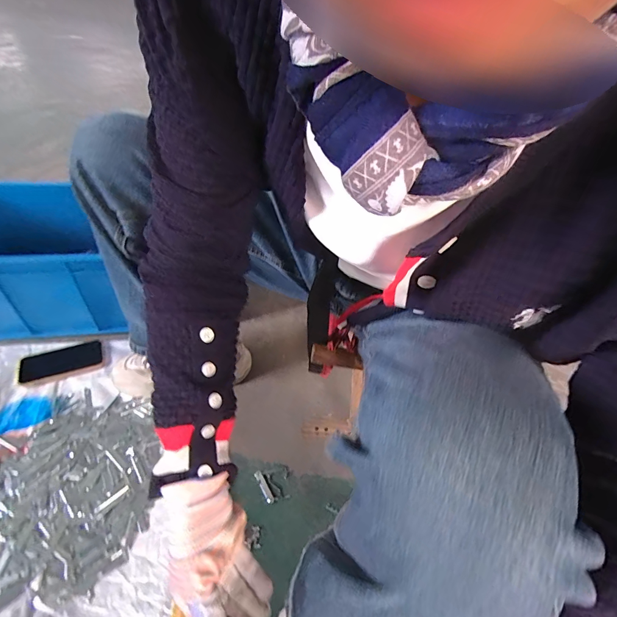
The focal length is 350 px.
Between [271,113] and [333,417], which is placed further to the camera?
[333,417]

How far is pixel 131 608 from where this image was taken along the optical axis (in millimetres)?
445

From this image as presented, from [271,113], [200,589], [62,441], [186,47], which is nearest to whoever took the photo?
[186,47]

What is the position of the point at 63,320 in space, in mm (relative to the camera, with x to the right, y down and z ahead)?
(-524, 25, 744)

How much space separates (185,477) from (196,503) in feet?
0.078

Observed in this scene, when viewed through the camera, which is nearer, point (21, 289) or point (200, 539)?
point (200, 539)

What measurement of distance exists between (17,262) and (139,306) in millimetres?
281

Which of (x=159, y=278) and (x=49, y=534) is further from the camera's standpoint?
(x=49, y=534)

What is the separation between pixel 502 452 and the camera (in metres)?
0.150

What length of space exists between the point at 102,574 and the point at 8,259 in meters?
0.537

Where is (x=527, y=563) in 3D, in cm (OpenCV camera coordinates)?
(8.7, 10.1, 13.8)

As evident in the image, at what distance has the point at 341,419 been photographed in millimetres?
661

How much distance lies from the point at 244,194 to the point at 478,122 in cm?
18.5

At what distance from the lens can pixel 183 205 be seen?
0.260 meters

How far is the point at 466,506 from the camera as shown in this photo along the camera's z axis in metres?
0.145

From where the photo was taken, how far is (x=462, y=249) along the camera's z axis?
204 mm

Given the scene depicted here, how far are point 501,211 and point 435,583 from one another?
0.581 feet

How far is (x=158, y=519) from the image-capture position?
533 mm

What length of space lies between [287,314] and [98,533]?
1.717 ft

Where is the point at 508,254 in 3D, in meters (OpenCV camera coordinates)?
(0.109, -0.029, 0.189)

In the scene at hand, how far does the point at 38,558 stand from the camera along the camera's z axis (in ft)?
1.601

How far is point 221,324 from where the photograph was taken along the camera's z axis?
315mm

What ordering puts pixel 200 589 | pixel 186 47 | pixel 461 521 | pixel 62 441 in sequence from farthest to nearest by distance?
1. pixel 62 441
2. pixel 200 589
3. pixel 186 47
4. pixel 461 521
